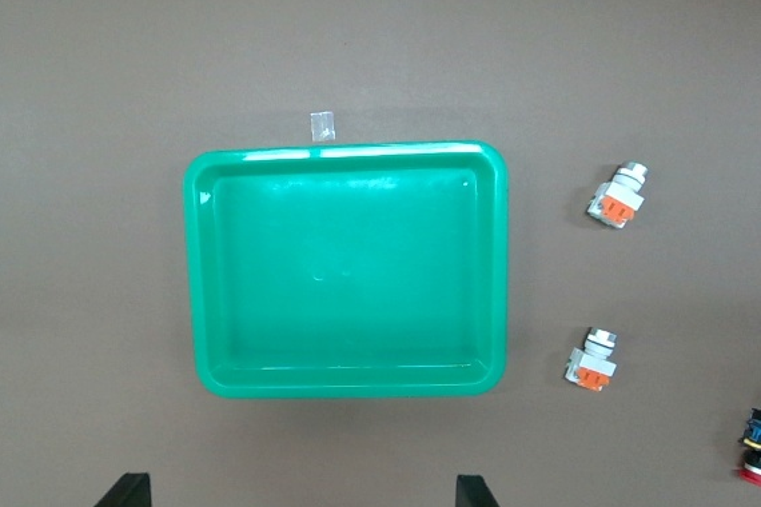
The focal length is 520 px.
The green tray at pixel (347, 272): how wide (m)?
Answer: 0.33 meters
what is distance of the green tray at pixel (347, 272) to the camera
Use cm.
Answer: 57 centimeters
